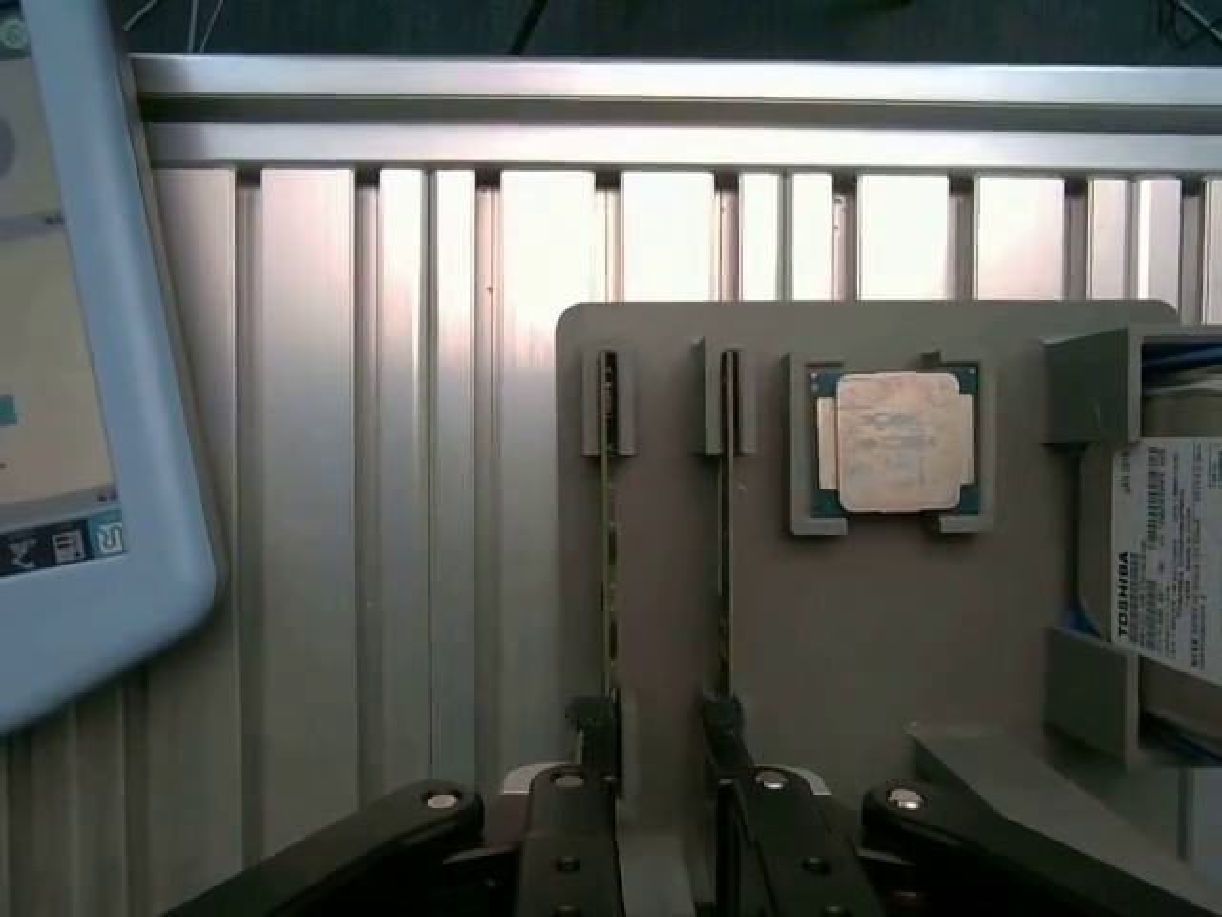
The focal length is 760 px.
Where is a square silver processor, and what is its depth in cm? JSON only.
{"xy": [898, 430], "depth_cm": 23.3}
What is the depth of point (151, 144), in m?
0.247
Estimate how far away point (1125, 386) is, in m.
0.210
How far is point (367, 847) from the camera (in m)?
0.089
